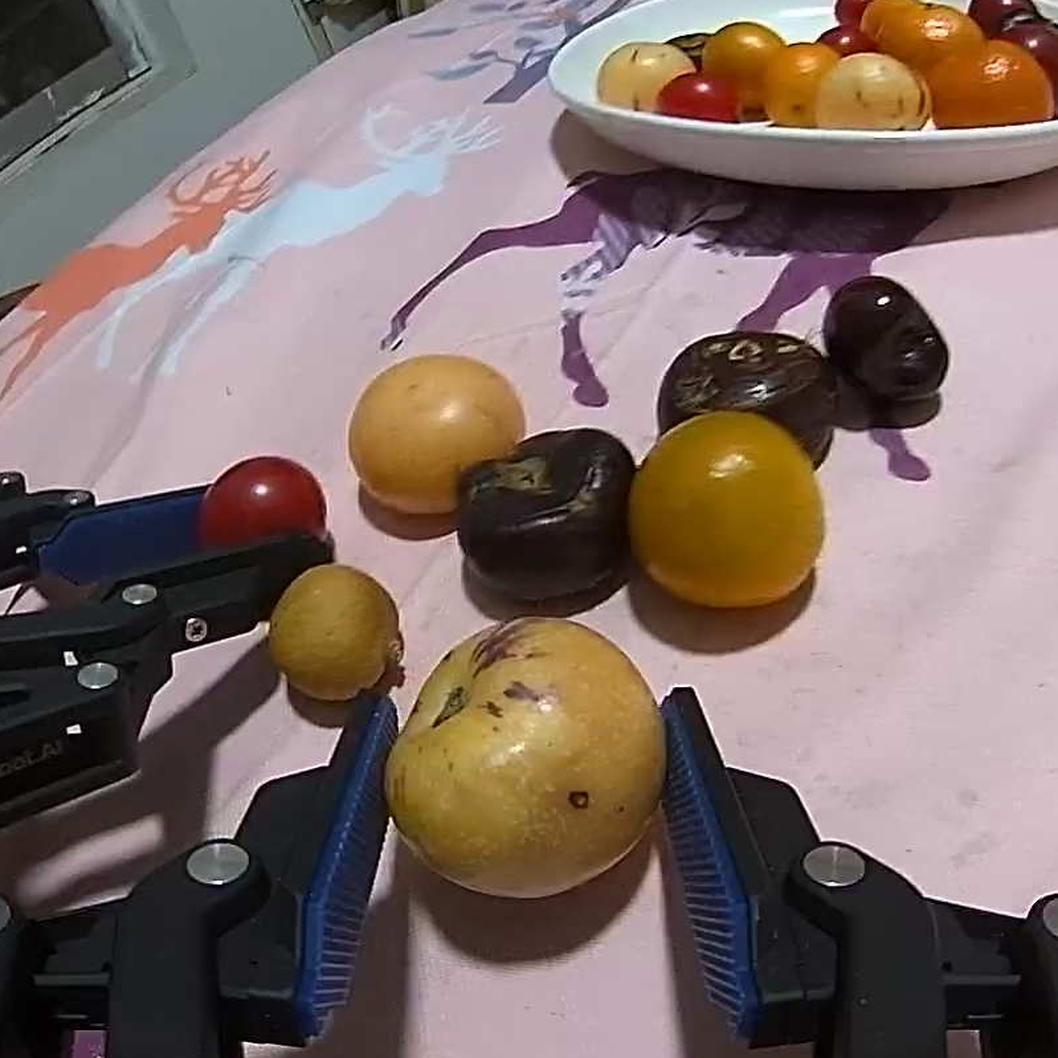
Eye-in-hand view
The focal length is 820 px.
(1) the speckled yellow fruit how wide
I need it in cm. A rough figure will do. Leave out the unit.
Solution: 4
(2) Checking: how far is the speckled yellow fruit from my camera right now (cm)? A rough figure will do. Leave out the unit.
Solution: 10
